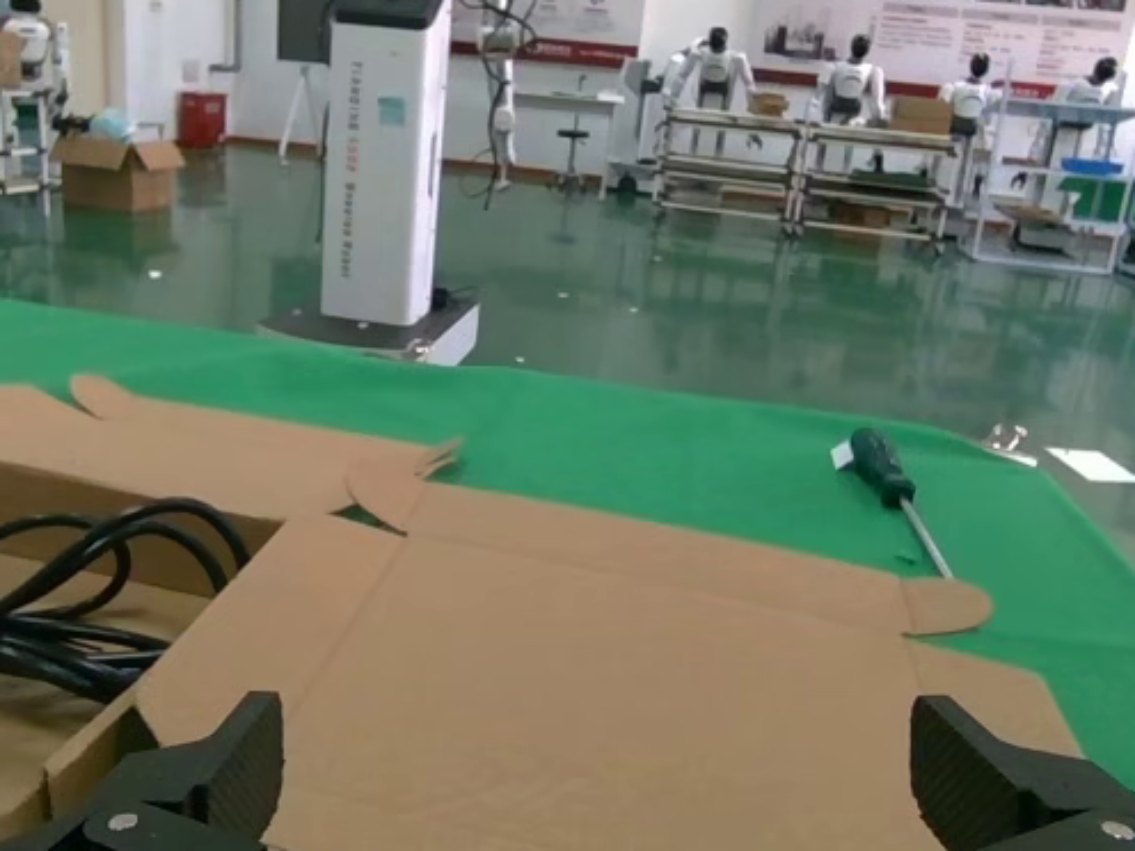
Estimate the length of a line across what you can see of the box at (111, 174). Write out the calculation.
Physical size ≈ 62.3 cm
Edges: (63, 170), (175, 180)
Size in the image = √((175 − 63)² + (180 − 170)²) = 112 px
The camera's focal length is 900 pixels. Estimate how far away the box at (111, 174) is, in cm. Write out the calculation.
Depth = focal length × physical size ÷ size in the image = 900 × 62.3 ÷ 112 = 500.6 cm
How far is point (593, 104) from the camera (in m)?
6.460
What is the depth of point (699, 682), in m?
0.381
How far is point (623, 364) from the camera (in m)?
3.424
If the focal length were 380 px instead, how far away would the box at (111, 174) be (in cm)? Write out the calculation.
Depth = focal length × physical size ÷ size in the image = 380 × 62.3 ÷ 112 = 211.4 cm
